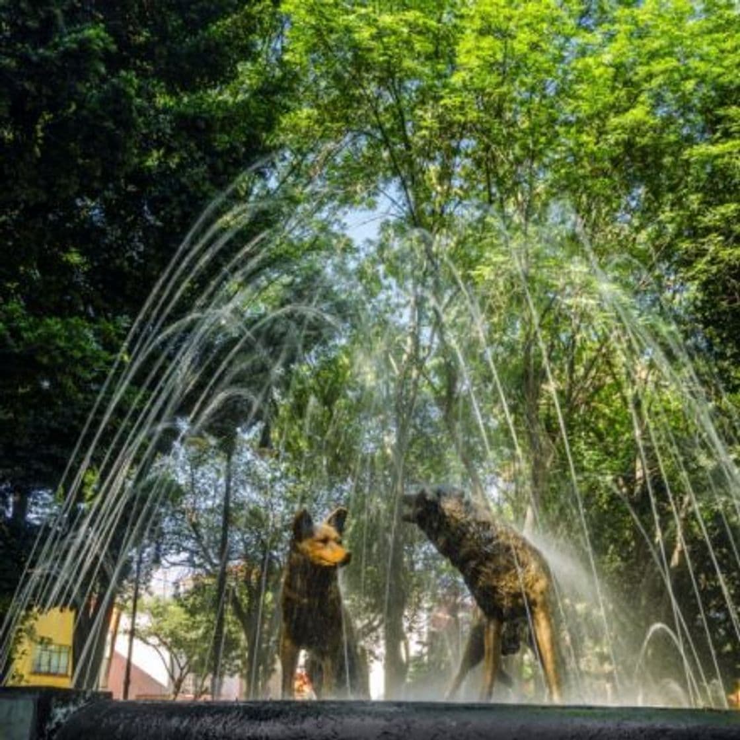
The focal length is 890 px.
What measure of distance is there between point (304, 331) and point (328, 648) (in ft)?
35.7

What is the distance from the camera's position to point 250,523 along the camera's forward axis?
2289 centimetres

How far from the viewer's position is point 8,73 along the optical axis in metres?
9.70

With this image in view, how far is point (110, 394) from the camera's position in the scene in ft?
37.4

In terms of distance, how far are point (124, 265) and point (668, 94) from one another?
9029 mm

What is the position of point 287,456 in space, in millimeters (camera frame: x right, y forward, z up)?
(-1874, 20344, -1965)

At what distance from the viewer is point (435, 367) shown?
1616 centimetres

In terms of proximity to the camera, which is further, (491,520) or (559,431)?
(559,431)

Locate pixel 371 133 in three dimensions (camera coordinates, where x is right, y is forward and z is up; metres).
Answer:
(0.03, 16.03, 4.24)

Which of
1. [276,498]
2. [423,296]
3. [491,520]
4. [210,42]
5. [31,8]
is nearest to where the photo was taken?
[491,520]

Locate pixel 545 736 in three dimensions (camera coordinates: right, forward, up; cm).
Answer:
(56, 283, -116)

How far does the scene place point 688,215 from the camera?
1495 cm

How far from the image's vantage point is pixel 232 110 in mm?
12602

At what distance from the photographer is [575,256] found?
15.5 meters

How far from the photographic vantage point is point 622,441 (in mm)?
18547

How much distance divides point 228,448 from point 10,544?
6225mm

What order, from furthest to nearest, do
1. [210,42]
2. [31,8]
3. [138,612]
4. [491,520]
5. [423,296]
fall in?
[138,612]
[423,296]
[210,42]
[31,8]
[491,520]

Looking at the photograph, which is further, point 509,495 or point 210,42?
point 509,495

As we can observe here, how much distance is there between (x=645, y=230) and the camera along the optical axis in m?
15.6

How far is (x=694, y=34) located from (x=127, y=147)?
30.6 ft

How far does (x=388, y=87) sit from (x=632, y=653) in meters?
13.9

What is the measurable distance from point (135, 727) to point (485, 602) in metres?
3.32

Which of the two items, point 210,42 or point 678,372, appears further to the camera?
point 678,372
